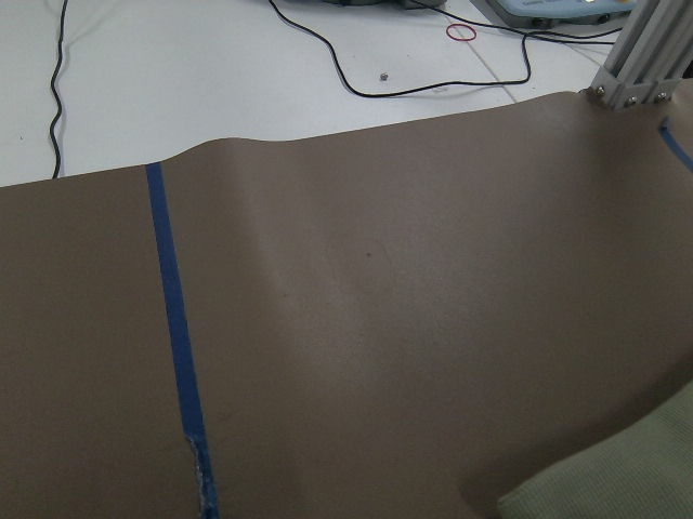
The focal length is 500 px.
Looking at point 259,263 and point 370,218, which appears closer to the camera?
point 259,263

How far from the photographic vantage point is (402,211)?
1.129 ft

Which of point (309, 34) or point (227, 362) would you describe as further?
point (309, 34)

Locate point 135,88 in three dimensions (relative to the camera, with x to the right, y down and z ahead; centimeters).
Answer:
(-23.9, -19.8, 56.9)

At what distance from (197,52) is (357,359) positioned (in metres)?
0.501

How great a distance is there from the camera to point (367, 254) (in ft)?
1.050

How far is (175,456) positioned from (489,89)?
0.553 metres

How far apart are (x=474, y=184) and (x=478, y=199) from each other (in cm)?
1.5

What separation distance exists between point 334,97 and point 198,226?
0.324 m

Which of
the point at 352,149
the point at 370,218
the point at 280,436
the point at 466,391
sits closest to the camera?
the point at 280,436

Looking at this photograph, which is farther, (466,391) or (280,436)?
(466,391)

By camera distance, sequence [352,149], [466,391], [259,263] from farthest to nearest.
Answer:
[352,149] → [259,263] → [466,391]

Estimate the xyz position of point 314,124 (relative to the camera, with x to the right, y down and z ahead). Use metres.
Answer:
(-0.036, -0.152, 0.557)

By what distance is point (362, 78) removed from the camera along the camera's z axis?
0.615 metres

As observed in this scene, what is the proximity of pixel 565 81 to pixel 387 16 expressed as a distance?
25.7cm

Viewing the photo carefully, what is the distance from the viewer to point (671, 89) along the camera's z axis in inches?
16.78

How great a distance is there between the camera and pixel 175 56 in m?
0.610

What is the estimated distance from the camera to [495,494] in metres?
0.240

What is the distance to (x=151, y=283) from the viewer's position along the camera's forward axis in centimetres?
29.6

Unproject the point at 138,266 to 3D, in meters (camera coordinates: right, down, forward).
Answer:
(-0.125, 0.003, 0.302)

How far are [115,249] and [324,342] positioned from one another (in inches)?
5.59

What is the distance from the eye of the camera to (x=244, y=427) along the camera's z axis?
0.822 feet

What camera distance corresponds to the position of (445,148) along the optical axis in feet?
1.263
